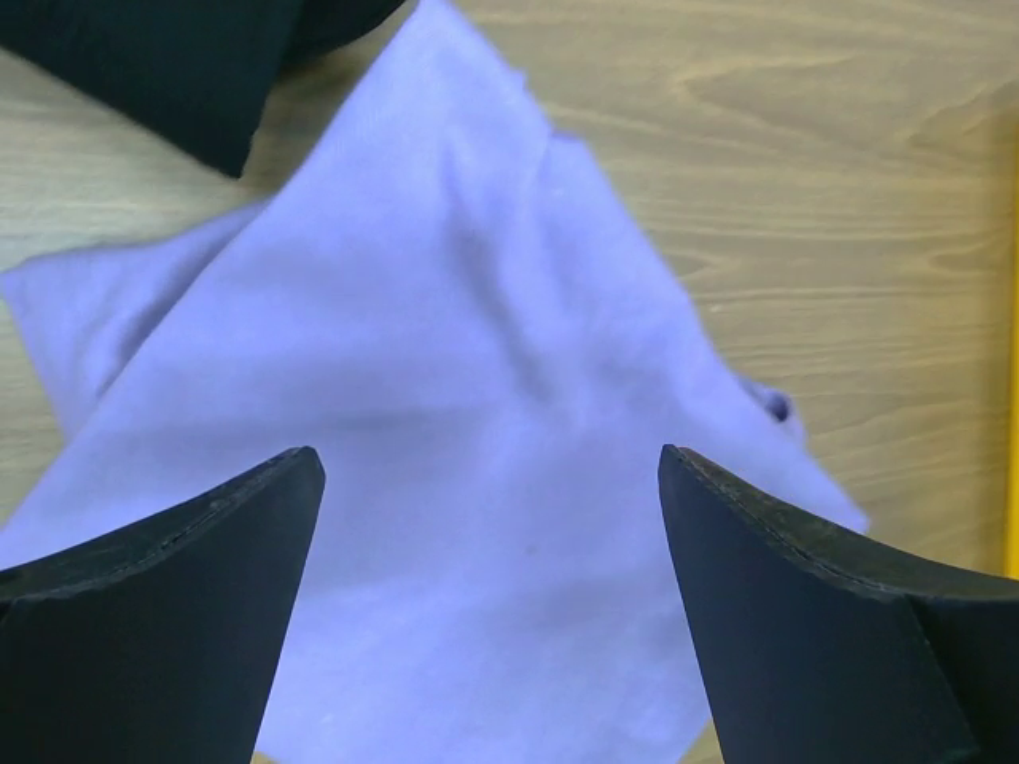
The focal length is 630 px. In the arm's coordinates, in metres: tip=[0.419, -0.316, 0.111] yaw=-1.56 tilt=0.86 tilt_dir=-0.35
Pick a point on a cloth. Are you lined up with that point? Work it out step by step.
Cloth: at (448, 311)
Going straight down, the gripper lands at: (413, 415)
Gap right in the picture ≈ 0.012 m
Gap up in the picture ≈ 0.037 m
Picture right, in the arm's axes = (cos(yaw), sin(yaw)) = (cos(-1.56), sin(-1.56)) = (0.011, -1.000)
Picture up, in the arm's axes = (-sin(yaw), cos(yaw)) = (1.000, 0.011)
Move = gap right × picture right + gap up × picture up = 0.012 × (0.011, -1.000) + 0.037 × (1.000, 0.011) = (0.037, -0.012) m
Target = tip + move = (0.419, -0.316) + (0.037, -0.012) = (0.456, -0.328) m
Distance to move = √(0.037² + (-0.012)²) = 0.039 m
Lined up (within 0.02 m)? 0.039 ≥ 0.02, so no
